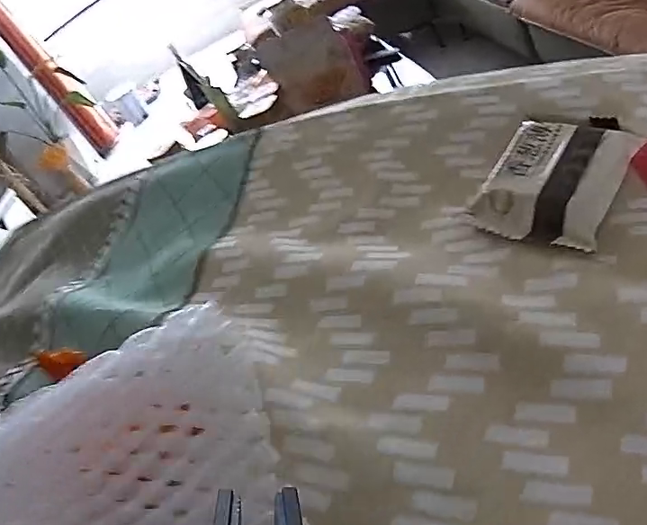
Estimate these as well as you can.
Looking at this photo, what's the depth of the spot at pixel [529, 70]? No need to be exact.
22 cm
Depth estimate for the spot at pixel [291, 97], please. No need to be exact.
101 cm
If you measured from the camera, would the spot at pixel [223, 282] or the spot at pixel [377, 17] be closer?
the spot at pixel [223, 282]
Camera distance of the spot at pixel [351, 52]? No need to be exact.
105 cm
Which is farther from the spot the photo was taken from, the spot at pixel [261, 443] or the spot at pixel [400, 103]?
the spot at pixel [400, 103]
